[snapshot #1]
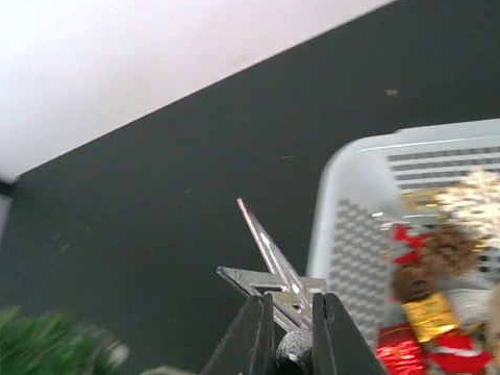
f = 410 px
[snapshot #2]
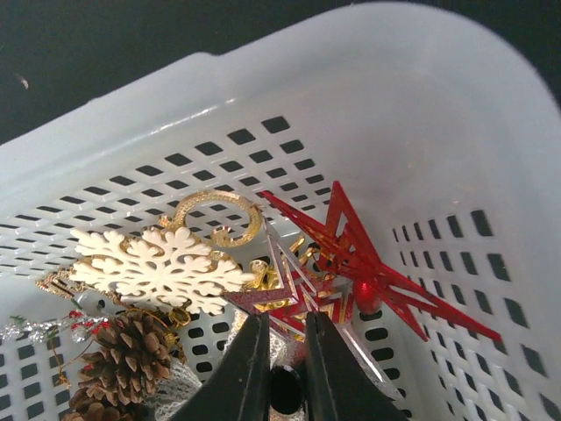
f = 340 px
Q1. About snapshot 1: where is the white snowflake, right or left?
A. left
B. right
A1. B

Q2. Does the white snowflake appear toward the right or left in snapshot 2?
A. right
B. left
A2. B

